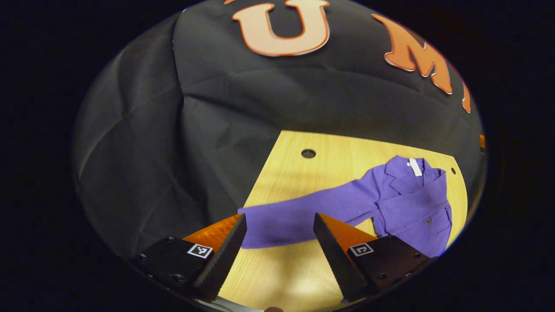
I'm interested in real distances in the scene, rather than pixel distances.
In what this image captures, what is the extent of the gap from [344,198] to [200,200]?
72.6cm

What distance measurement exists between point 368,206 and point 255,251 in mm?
345

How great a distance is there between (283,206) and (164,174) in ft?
1.708

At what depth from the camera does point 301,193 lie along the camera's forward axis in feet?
1.290

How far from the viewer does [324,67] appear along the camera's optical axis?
1.102ft

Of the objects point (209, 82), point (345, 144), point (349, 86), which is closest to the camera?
point (349, 86)

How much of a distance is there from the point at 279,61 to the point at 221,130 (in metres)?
0.455

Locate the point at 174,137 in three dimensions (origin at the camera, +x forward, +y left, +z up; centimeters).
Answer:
(49.3, 45.6, 11.1)

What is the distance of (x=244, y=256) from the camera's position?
0.837 feet

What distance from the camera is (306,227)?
1.002 ft

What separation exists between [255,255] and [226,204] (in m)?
0.607

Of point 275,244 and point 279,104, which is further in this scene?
point 279,104

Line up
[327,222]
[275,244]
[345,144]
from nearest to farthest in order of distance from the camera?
[327,222] → [275,244] → [345,144]

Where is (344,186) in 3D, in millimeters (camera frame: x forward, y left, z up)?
(383, -210, -95)

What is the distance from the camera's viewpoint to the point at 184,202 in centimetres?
57.0

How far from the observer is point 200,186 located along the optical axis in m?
0.689

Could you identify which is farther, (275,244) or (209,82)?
(209,82)

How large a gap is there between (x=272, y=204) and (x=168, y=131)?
53.6cm

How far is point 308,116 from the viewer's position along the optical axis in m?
0.545

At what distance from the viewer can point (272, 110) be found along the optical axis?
21.93 inches

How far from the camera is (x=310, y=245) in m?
0.268

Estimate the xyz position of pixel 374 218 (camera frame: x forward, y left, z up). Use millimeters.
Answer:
(287, -277, -192)
